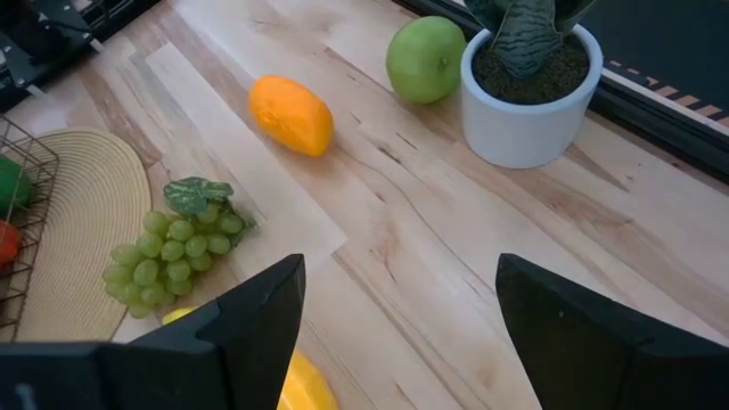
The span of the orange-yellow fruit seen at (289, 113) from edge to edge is 2.2 inches.
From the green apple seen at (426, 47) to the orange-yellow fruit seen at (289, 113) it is 5.1 inches.
